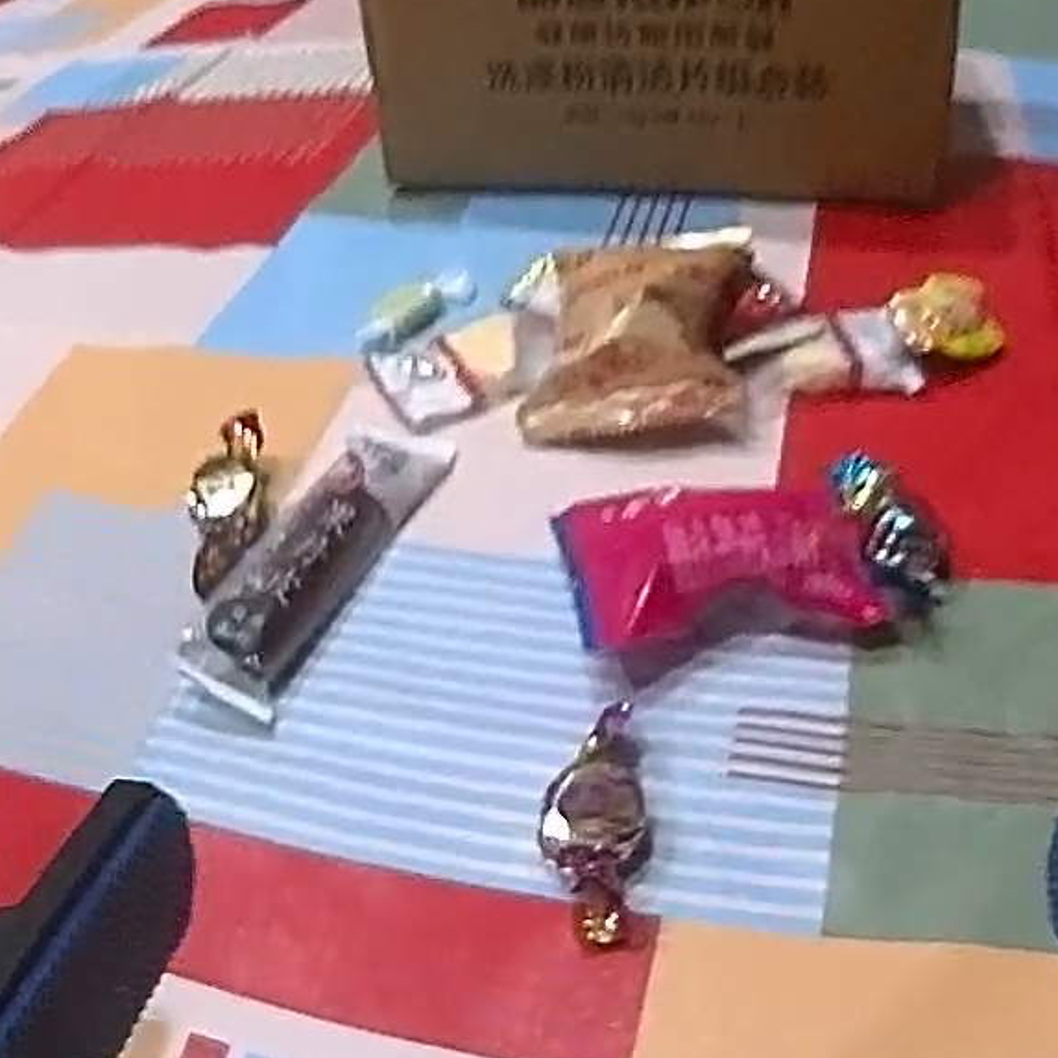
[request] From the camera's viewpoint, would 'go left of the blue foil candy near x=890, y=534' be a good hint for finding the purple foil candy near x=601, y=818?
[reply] Yes
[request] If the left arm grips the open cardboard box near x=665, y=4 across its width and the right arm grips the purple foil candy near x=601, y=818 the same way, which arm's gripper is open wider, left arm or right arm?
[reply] Left arm
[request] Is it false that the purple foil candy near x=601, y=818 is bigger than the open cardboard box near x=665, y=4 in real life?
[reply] Yes
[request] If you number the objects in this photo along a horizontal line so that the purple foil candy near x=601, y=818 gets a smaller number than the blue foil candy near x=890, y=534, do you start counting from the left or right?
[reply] Left
